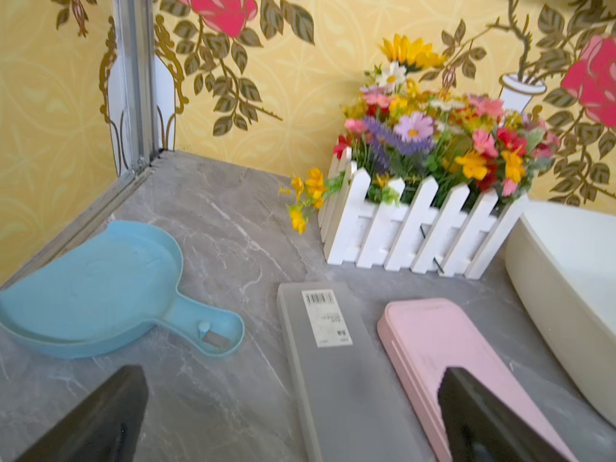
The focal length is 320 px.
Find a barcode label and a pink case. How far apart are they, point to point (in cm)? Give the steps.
Barcode label: at (327, 317), depth ≈ 29.1 cm
Pink case: at (421, 341), depth ≈ 28.3 cm
Difference in the image plane ≈ 8.4 cm
Depth difference = 29.1 - 28.3 = 0.8 cm
Distance = sqrt(difference in the image plane^2 + depth difference^2) = sqrt(8.4^2 + 0.8^2) = 8.4 cm
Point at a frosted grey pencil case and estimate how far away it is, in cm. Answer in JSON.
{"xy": [347, 396], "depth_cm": 24.1}
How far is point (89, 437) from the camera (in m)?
0.073
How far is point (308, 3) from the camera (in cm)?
43.2
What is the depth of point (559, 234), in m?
0.410
